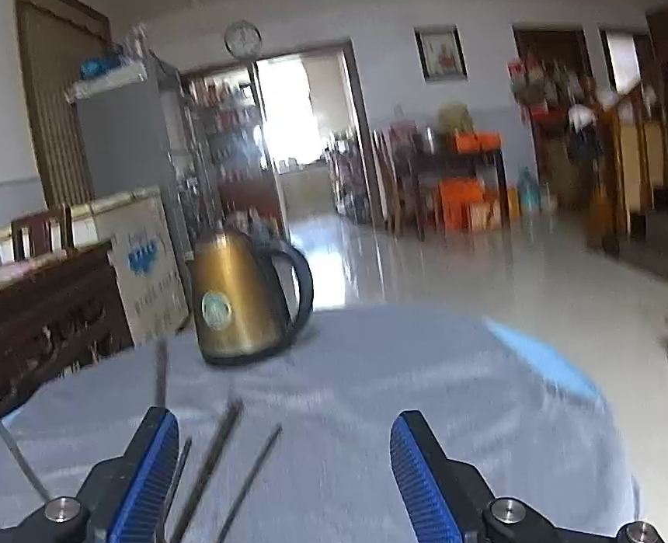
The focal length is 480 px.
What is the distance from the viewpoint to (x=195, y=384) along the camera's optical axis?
69.5cm

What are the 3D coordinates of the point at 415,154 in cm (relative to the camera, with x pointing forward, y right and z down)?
(420.9, 74.7, -105.2)

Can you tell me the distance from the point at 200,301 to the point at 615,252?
3003 mm

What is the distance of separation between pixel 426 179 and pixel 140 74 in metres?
2.797

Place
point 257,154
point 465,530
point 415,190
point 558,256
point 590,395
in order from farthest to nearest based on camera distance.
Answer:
point 257,154, point 415,190, point 558,256, point 590,395, point 465,530

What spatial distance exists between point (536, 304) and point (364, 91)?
3.179 m

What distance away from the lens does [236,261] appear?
0.726 meters

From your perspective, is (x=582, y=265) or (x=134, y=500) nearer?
(x=134, y=500)

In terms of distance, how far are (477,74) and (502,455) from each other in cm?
500.8

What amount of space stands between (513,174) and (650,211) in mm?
2211

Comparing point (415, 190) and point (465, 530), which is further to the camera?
point (415, 190)

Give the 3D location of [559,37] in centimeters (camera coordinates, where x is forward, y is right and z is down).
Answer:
(455.1, 263.5, -265.5)

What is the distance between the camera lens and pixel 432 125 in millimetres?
4779

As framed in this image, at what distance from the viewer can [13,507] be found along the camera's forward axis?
407 mm

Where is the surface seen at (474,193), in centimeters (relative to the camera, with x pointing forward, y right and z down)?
(437.4, 134.0, -73.7)

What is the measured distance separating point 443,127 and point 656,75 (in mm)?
2308

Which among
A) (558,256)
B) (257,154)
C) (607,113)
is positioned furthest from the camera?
(257,154)

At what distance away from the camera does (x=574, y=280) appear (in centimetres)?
262.1

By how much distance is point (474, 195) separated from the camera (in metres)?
4.371

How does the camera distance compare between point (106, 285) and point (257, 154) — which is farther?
point (257, 154)

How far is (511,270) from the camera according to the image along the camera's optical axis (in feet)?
9.882

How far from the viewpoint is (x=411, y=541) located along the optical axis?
343 mm

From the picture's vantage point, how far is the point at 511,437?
1.486 feet
